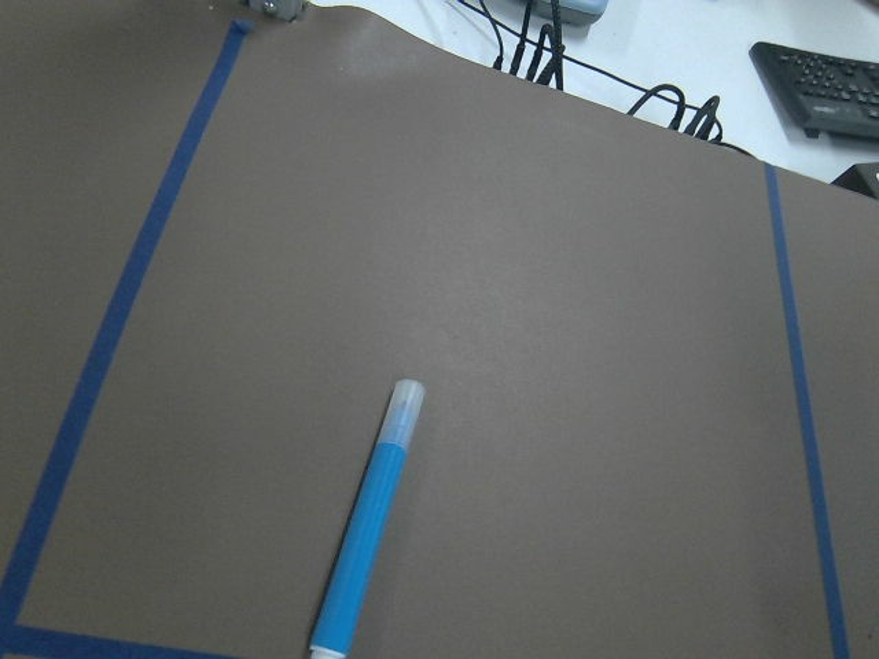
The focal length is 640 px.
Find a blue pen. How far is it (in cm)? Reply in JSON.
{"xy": [344, 600], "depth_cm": 26.9}
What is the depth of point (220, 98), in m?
0.382
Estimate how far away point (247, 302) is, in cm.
32.9
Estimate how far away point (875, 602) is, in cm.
35.5
